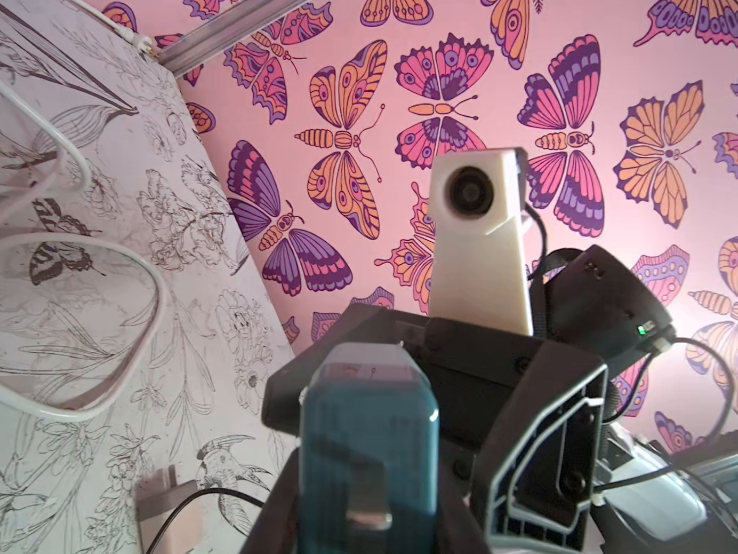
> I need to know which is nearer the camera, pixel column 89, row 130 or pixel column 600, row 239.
pixel column 89, row 130
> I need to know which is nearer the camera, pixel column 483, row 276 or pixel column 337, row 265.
pixel column 483, row 276
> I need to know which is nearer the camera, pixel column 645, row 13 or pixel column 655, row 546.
pixel column 655, row 546
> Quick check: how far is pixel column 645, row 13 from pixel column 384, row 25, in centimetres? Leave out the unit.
42.3
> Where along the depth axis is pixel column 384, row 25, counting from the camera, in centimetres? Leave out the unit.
61.9
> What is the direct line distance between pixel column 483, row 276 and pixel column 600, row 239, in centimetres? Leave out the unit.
57.8
